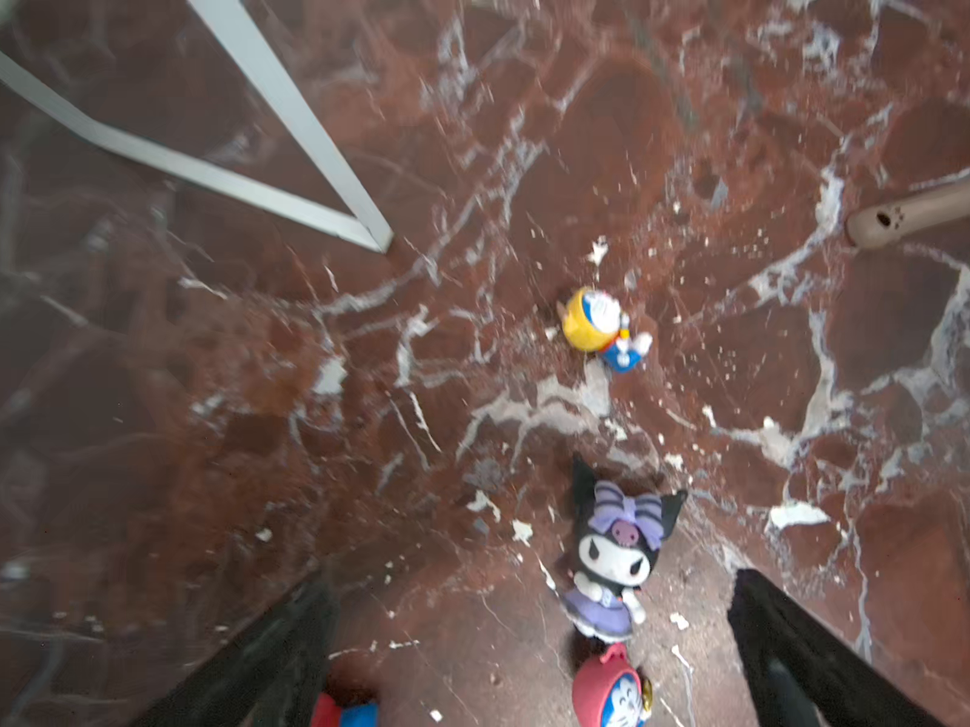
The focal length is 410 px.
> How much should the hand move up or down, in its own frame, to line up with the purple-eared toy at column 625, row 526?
4.4 cm down
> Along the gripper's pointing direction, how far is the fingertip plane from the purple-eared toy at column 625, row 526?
~6.0 cm
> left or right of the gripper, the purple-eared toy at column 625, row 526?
right
